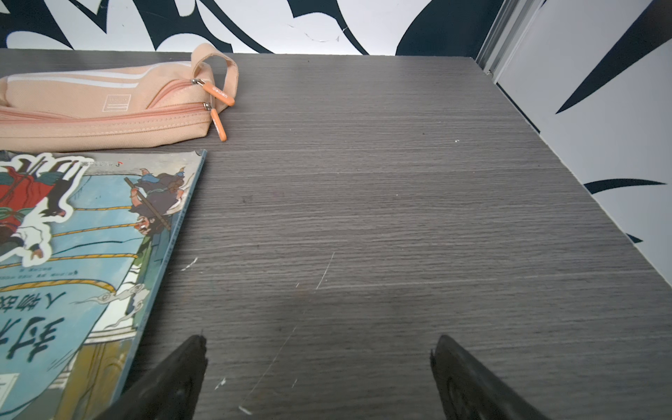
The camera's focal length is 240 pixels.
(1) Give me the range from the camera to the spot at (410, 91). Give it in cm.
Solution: Maybe 31.0 centimeters.
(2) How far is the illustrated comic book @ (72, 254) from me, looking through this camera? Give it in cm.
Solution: The illustrated comic book @ (72, 254) sits about 15.6 centimeters away.
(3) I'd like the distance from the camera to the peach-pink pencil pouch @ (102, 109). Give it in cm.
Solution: Close to 22.9 centimeters.
